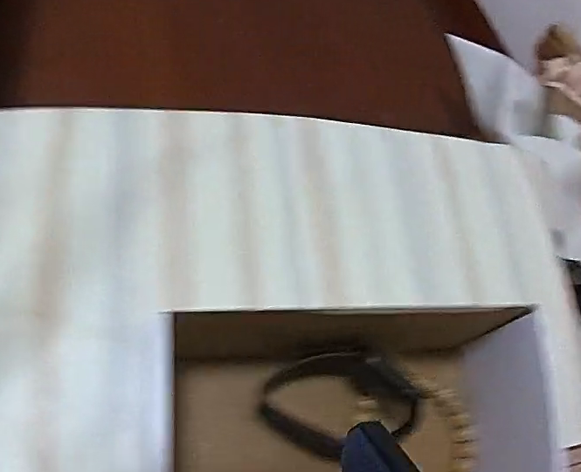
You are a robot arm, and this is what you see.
Q1. From the camera's viewpoint, is the point at <422, 339> closer in than the point at <505, 107>? Format: JSON
A1. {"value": true}

Q2. What's the camera's distance to the point at <129, 386>, in millimeters? Format: JSON
A2. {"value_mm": 232}

Q3. depth check: the point at <41, 291> vs the point at <287, 58>, which is farther
Format: JSON
A3. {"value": "point at <287, 58>"}

Q4. Work out how far the point at <415, 222> is from the camera's viewpoint. Give it in millimeters. Format: JSON
A4. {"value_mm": 323}

